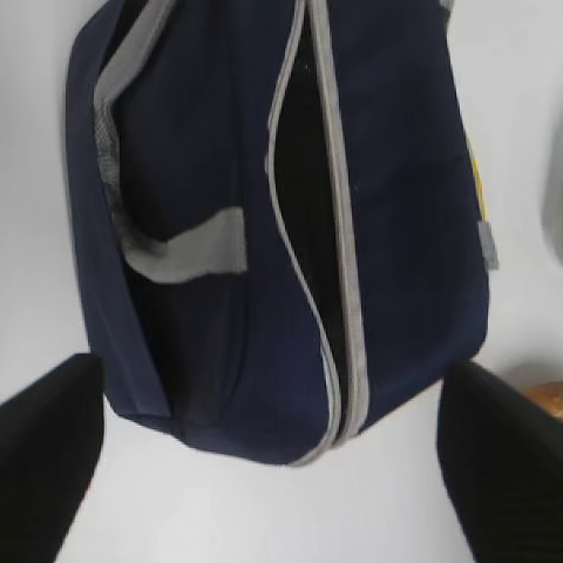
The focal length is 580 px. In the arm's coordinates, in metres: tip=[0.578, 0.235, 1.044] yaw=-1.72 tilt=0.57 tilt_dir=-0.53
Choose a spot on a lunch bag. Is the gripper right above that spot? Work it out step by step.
Lunch bag: at (217, 317)
Going straight down, the gripper lands at: (200, 382)
Gap right in the picture ≈ 0.004 m
Gap up in the picture ≈ 0.026 m
Picture right, in the arm's axes = (cos(yaw), sin(yaw)) = (cos(-1.72), sin(-1.72)) = (-0.149, -0.989)
Picture up, in the arm's axes = (-sin(yaw), cos(yaw)) = (0.989, -0.149)
Move = gap right × picture right + gap up × picture up = 0.004 × (-0.149, -0.989) + 0.026 × (0.989, -0.149) = (0.025, -0.008) m
Goal = tip + move = (0.578, 0.235) + (0.025, -0.008) = (0.603, 0.227) m
Distance to move = √(0.025² + (-0.008)²) = 0.026 m
Lined up (within 0.02 m)? 0.026 ≥ 0.02, so no
